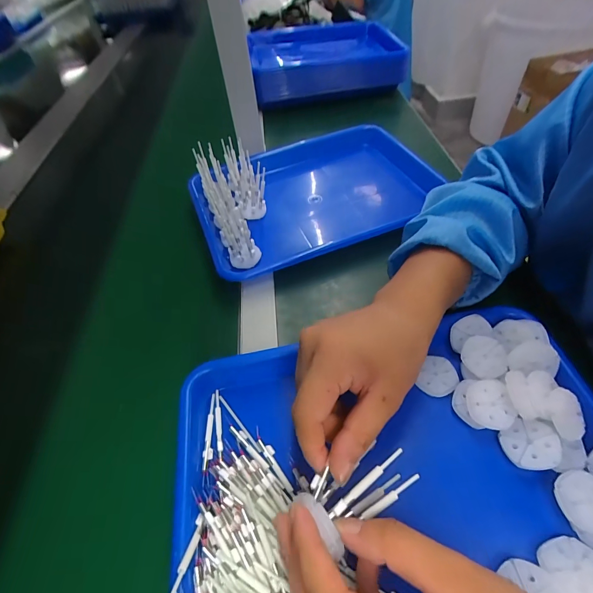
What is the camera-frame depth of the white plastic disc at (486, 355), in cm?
29.9
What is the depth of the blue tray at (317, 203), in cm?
49.5
